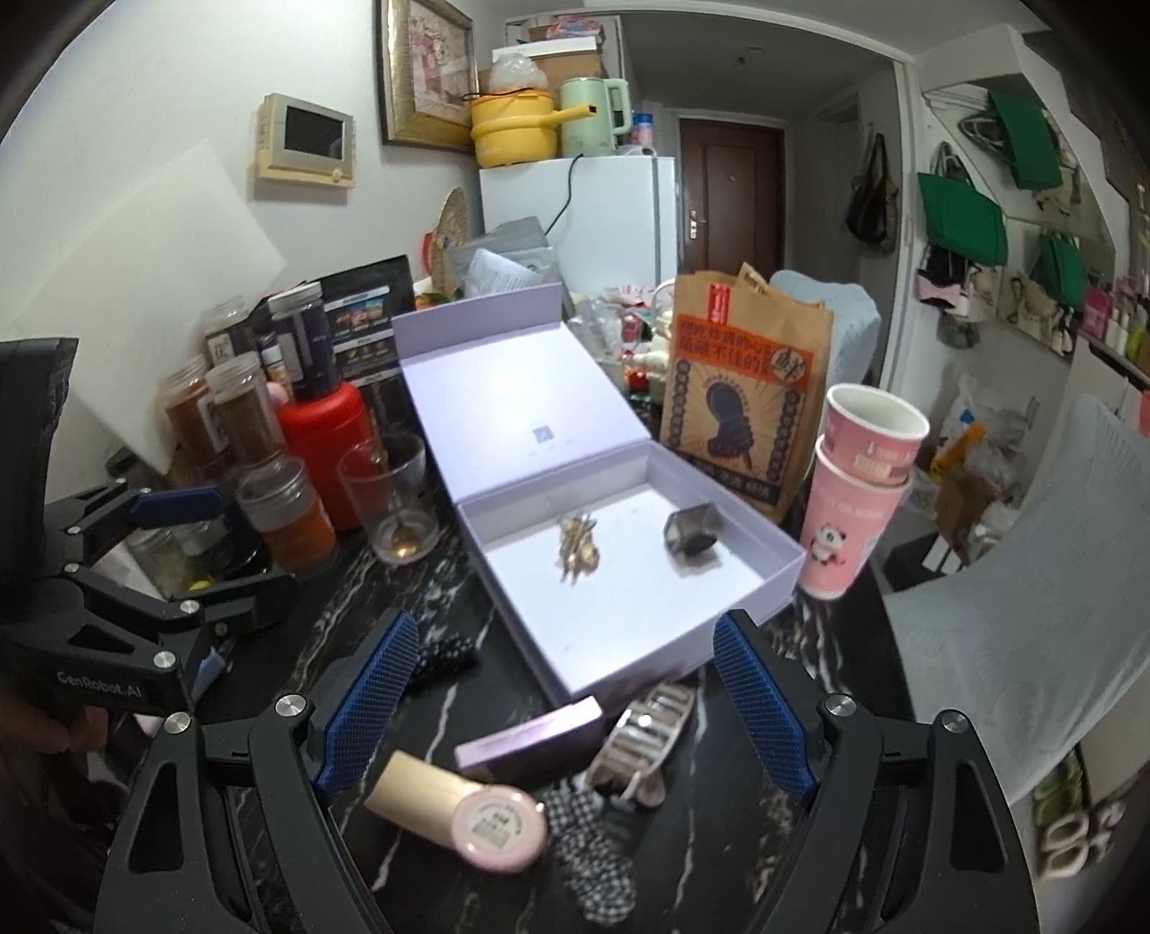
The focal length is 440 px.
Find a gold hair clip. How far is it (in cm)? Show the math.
Position in the image: (579, 550)
Edge pixels: (578, 513), (578, 578)
Apparent span = 578 - 513 = 65 px
Real span ≈ 6.1 cm
Depth = focal length × real span / apparent span = 440 × 6.1 / 65 = 41.3 cm
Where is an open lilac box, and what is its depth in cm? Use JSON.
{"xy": [683, 640], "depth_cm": 27.7}
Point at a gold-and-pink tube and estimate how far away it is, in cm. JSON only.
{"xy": [461, 809], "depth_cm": 18.3}
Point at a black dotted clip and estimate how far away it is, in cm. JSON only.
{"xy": [439, 658], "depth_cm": 31.0}
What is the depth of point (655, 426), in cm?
63.1
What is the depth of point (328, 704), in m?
0.07
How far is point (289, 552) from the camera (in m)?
0.38
